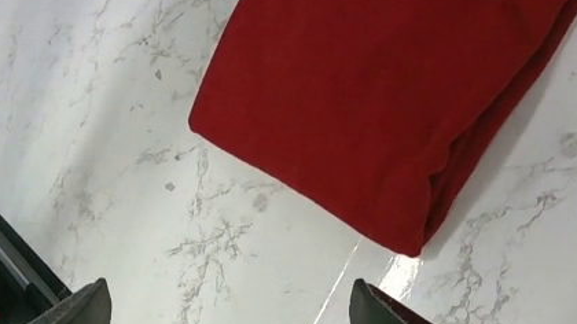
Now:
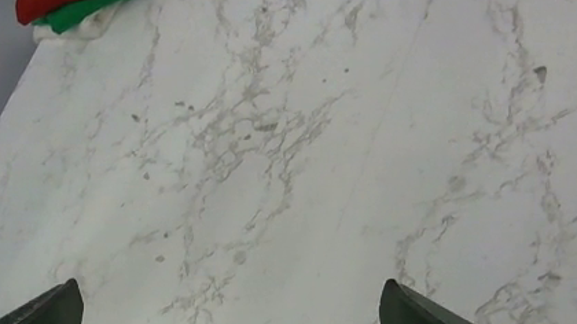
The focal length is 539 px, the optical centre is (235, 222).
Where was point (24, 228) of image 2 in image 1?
[31, 123]
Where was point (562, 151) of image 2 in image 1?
out of view
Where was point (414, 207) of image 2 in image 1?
[498, 173]
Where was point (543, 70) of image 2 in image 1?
out of view
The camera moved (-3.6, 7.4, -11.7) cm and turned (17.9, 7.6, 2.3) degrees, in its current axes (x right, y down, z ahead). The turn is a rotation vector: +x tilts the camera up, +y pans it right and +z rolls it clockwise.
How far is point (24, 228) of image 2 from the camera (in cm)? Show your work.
Match in image 1: (31, 123)
Lens distortion: small
Without the rotation = (31, 123) rotated by (-17.9, -7.6, -2.3) degrees = (-55, 303)
Parallax in x = -55 - 24 = -79 px
Pixels from centre = -55 - 235 = -290 px
Depth = (focal length * move right - pixels from centre * move ahead) / parallax = (539 * (-3.6) - (-290) * (-11.7)) / (-79) = (-1940.4 - 3393) / (-79) = -5333.4 / (-79) = 67.5 cm
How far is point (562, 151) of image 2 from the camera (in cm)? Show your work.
Match in image 1: out of view, so can't triangulate
Depth ~ 38.3 cm
